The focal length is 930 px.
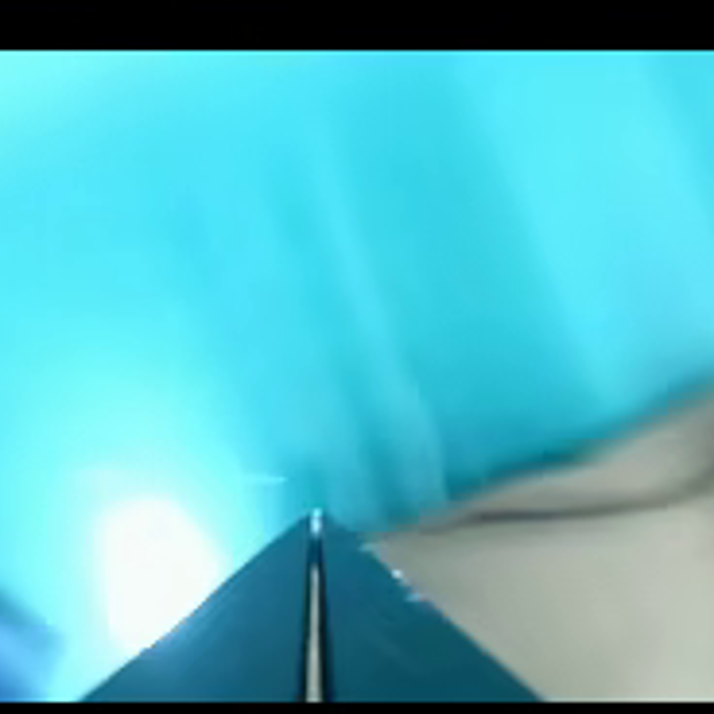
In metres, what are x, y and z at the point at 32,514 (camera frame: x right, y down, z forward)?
(-0.142, 0.069, 0.403)

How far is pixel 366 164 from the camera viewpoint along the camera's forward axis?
16.76 inches

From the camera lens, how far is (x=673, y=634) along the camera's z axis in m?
0.398

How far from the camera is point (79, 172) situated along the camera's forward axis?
420 mm

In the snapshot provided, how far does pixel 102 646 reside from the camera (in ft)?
1.302

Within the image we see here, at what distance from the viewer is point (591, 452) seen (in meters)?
0.413

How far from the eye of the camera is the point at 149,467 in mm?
405

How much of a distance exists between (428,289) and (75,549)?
7.63 inches

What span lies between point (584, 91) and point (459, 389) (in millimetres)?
149

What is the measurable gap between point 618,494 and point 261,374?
0.164 m

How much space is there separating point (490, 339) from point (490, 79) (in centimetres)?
12.0

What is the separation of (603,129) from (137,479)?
262mm

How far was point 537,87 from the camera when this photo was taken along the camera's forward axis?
43.3cm

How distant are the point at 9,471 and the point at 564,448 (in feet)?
0.803

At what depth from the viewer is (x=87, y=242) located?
41.7 cm

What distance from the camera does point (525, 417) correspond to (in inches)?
16.33

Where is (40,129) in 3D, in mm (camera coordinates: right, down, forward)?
(-143, -103, 421)

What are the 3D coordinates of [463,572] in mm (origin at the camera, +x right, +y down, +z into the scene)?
(46, 92, 398)
